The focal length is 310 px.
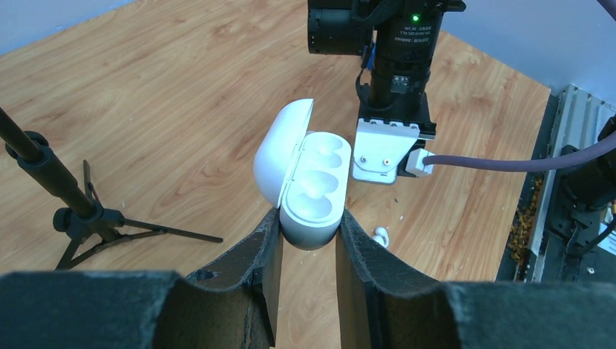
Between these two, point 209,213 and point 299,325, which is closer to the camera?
point 299,325

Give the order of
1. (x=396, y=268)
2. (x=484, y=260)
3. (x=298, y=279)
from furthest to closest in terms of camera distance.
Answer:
(x=484, y=260), (x=298, y=279), (x=396, y=268)

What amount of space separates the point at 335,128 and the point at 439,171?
0.17 m

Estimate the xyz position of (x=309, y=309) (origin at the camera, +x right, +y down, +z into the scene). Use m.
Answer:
(-0.005, 0.140, 0.332)

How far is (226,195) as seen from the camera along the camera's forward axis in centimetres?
38.1

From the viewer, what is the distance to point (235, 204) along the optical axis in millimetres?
378

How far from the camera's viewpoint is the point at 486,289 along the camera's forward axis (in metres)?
0.03

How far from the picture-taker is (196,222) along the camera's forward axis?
0.36m

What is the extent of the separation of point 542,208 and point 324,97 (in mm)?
374

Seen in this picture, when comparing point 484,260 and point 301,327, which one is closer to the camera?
point 301,327

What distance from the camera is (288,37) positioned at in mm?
565

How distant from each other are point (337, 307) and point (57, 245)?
29.7 centimetres

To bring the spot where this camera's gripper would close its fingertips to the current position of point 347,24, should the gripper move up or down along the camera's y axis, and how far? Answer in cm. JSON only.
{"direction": "up", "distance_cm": 15.0}

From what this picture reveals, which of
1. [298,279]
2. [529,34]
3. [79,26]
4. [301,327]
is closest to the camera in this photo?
[301,327]

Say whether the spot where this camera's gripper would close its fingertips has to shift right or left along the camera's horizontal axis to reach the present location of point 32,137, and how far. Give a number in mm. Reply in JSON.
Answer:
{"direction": "left", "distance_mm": 188}

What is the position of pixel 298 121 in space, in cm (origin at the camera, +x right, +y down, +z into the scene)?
(-0.6, -2.3, 12.7)

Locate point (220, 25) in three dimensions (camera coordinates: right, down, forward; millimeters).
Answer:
(-163, -265, 546)

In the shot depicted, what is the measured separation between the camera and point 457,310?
0.118 feet

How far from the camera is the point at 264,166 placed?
11.3 centimetres

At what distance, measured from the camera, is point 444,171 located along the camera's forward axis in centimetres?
47.0

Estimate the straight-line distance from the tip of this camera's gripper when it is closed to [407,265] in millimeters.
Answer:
69

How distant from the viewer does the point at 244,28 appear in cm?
55.4

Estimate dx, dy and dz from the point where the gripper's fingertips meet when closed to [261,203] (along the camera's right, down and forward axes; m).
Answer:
(-0.063, 0.014, 0.236)

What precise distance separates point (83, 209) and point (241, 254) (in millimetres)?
236

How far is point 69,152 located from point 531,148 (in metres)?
0.69

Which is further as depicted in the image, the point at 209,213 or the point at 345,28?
the point at 209,213

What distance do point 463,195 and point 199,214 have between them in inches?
14.20
